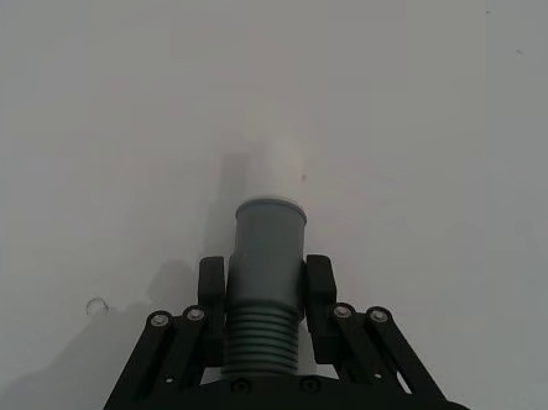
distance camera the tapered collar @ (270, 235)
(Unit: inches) 6
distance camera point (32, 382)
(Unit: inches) 7
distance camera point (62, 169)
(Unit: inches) 8
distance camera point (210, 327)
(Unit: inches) 6
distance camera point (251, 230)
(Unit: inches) 7
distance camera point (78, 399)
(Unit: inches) 7
